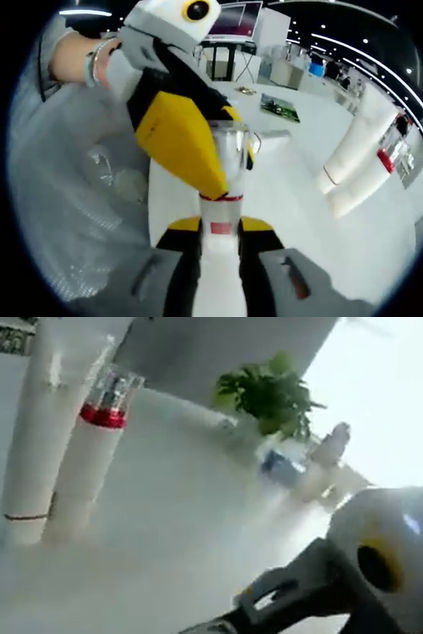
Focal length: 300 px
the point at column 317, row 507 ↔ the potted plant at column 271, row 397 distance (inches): 16
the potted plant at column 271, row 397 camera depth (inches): 39
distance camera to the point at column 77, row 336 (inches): 7
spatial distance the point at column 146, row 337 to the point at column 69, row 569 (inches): 131
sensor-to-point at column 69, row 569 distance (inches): 9
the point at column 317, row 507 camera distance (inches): 34
